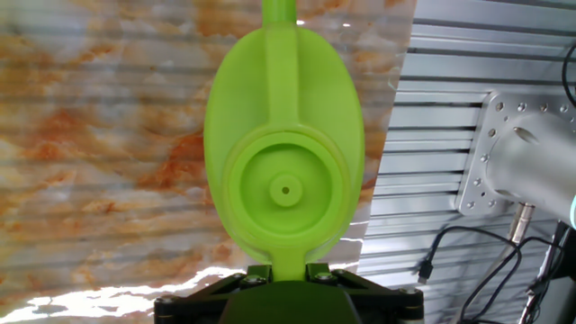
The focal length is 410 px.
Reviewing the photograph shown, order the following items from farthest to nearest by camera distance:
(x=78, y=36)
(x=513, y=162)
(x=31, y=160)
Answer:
1. (x=513, y=162)
2. (x=31, y=160)
3. (x=78, y=36)

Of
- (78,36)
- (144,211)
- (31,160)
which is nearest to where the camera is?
(78,36)

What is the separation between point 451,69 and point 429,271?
14.90 inches

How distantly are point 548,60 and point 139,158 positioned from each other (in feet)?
2.157

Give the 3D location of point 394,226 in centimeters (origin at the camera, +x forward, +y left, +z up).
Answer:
(72.4, -18.4, -10.4)

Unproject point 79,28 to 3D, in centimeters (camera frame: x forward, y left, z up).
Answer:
(46.8, 24.3, 16.0)

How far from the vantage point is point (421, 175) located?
27.23 inches

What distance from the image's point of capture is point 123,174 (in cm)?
55.2

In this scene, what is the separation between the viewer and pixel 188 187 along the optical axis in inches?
23.06

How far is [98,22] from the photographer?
47.0 cm

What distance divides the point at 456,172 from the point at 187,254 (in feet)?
1.553

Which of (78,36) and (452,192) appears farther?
(452,192)

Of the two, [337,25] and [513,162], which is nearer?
[337,25]

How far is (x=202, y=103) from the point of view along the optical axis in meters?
0.540

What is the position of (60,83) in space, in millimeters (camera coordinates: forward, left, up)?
(486, 275, 101)

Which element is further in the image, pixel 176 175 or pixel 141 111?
pixel 176 175

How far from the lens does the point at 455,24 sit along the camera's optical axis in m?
0.594

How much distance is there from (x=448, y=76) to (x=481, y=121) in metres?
0.107

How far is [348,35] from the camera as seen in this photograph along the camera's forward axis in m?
0.556

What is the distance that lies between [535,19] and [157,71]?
0.566 m

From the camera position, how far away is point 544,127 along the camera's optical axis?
66.7cm

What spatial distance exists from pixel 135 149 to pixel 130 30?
15.2 centimetres

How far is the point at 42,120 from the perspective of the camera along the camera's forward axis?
49.7 cm
